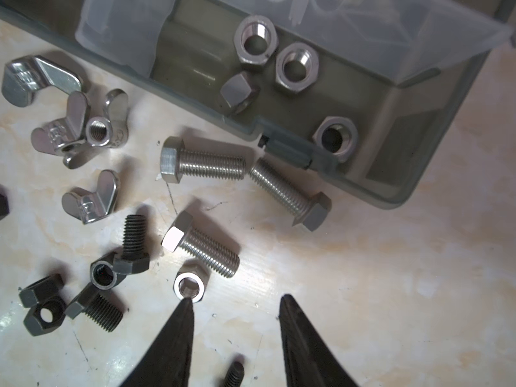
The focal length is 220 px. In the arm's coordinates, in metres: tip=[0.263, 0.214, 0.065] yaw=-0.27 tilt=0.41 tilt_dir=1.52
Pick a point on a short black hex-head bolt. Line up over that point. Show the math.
Short black hex-head bolt: pixel (88, 302)
Spot straight below the gripper: (247, 259)
Error right in the image ~ -0.106 m
Error up in the image ~ -0.025 m
Image right, in the arm's axes = (cos(yaw), sin(yaw)) = (cos(-0.27), sin(-0.27)) = (0.964, -0.267)
Image up, in the arm's axes = (-sin(yaw), cos(yaw)) = (0.267, 0.964)
Move = error right * image right + error up * image up = -0.106 * (0.964, -0.267) + (-0.025) * (0.267, 0.964) = (-0.109, 0.004) m
Goal = tip + move = (0.263, 0.214) + (-0.109, 0.004) = (0.154, 0.218) m
Length of the move = sqrt((-0.109)**2 + 0.004**2) = 0.109 m
Lined up before moving (within 0.02 m)? 0.109 >= 0.02, so no
